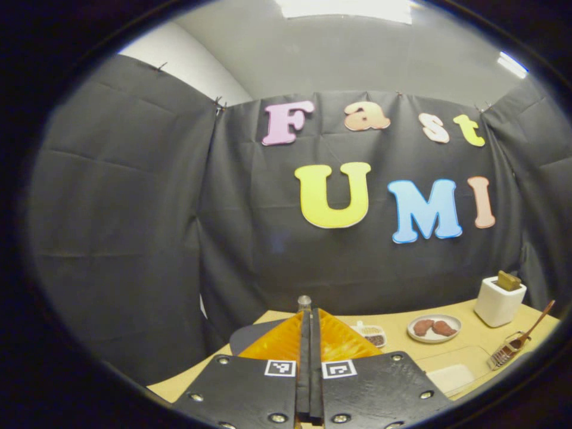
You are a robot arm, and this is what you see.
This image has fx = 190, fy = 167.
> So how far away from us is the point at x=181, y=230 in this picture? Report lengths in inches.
33.3 in.
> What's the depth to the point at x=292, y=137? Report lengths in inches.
36.5 in.
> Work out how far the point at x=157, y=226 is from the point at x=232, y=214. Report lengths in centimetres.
37.4 cm.
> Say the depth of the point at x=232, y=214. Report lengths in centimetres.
90.1 cm.
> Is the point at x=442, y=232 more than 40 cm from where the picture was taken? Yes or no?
Yes.
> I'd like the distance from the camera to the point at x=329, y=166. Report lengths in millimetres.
838 mm.
